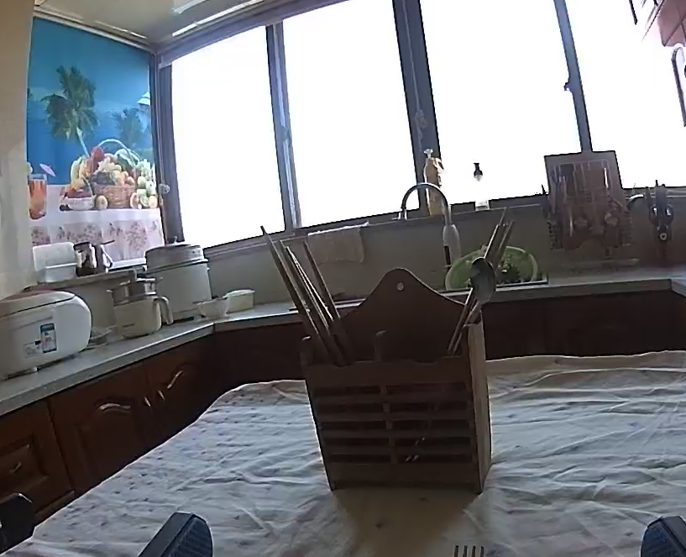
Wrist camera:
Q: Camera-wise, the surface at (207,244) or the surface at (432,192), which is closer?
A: The surface at (432,192).
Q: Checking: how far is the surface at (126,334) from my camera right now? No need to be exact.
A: Approximately 1.7 m.
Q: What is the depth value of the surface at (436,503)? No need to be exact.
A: Approximately 0.4 m.
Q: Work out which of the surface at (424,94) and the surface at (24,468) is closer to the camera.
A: The surface at (24,468).
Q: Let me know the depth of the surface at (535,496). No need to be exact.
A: Approximately 0.4 m.
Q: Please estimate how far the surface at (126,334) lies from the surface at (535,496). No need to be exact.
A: Approximately 1.6 m.
